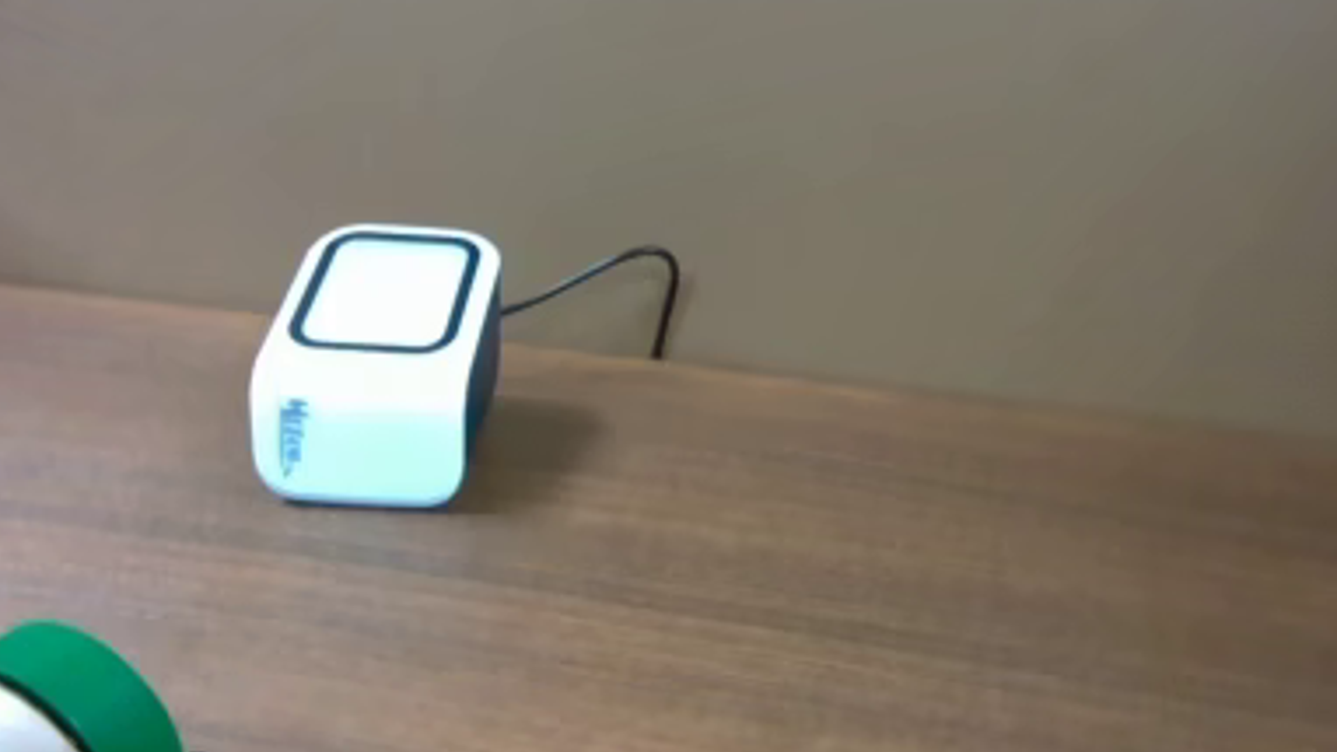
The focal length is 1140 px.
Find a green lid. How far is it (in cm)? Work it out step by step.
Pixel: (50, 659)
Opposite edges: (56, 723), (109, 649)
Size in pixels = sqrt((109 - 56)**2 + (723 - 649)**2) = 91 px
Real size ~ 2.2 cm
Distance from the camera = focal length * real size / size in pixels = 1140 * 2.2 / 91 = 27.6 cm
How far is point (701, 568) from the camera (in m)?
0.463
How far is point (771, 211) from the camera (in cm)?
60.3
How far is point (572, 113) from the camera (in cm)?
59.3
